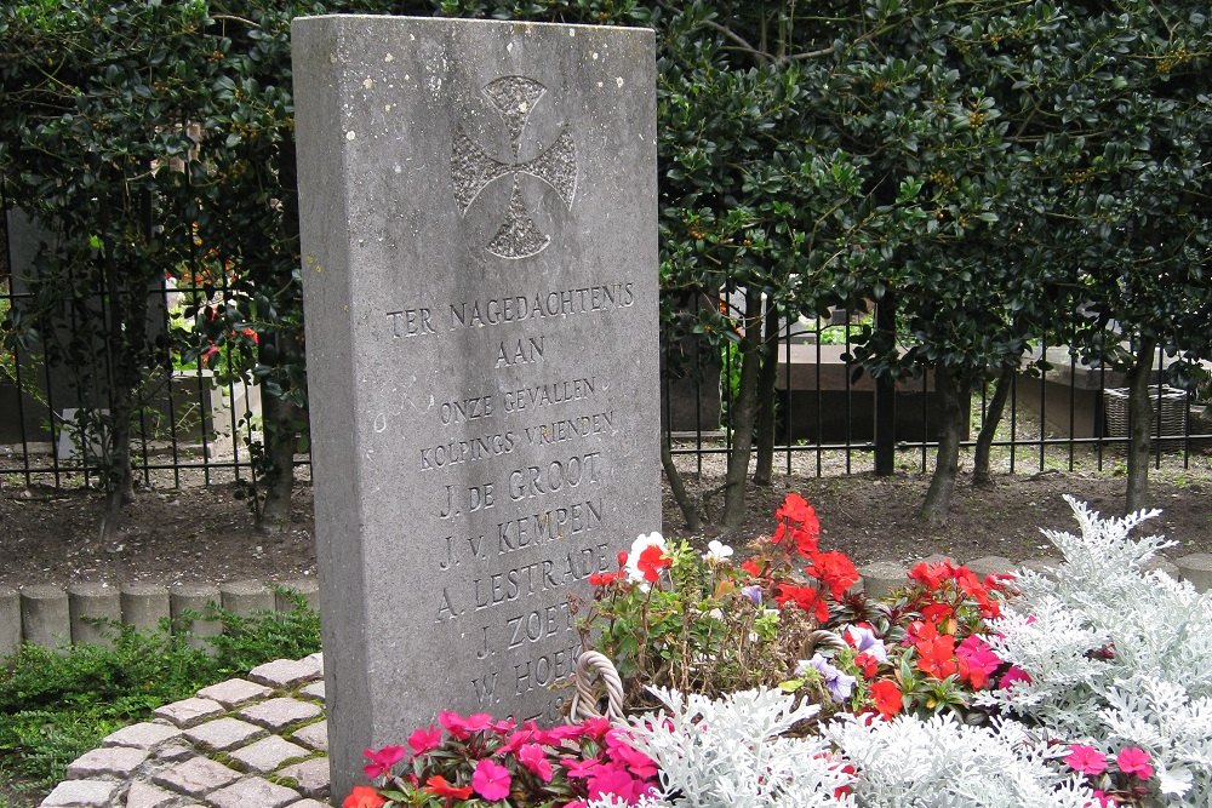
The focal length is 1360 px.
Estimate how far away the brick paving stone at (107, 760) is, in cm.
378.7
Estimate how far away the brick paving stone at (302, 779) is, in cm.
365.4
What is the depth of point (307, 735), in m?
3.949
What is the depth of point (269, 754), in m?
3.818
